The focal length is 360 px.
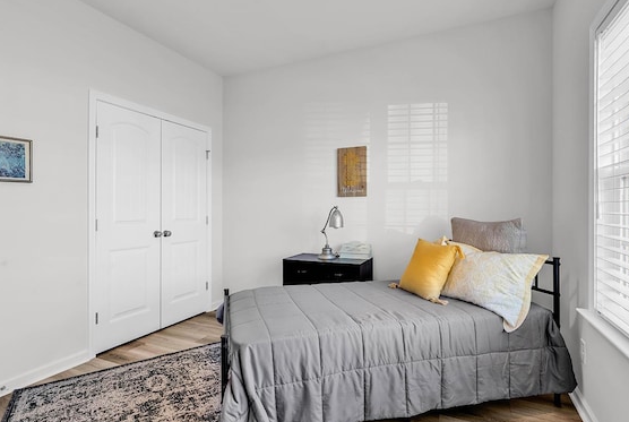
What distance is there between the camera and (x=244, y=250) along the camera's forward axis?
4056 mm

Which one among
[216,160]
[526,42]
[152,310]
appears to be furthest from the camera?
[216,160]

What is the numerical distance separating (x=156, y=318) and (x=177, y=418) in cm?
157

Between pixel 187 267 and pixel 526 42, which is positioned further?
pixel 187 267

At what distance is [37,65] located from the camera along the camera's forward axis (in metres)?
2.42

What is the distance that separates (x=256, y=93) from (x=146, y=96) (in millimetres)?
1191

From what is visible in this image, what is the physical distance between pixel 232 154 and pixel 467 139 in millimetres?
2498

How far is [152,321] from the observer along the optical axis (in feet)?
10.9

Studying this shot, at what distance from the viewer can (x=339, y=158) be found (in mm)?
3544

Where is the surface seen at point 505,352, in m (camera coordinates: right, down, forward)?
(1.05, 0.78, 1.97)

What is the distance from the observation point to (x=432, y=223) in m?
3.17

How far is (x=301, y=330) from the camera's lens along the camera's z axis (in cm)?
172

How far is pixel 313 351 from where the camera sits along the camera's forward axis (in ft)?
5.51

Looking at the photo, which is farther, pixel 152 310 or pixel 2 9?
pixel 152 310

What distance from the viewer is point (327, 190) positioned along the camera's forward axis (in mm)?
3626

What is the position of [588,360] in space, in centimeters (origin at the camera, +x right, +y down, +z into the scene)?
(146, 79, 191)

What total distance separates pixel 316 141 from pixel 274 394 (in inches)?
102

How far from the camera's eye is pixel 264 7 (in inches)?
109

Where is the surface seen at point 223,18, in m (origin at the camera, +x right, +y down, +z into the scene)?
(-0.75, -1.59, 2.92)

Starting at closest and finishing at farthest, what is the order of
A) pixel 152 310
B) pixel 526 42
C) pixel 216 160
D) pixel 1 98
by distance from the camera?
pixel 1 98, pixel 526 42, pixel 152 310, pixel 216 160

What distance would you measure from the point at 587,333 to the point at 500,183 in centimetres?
135

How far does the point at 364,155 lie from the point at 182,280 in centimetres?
224

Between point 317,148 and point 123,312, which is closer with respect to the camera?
point 123,312
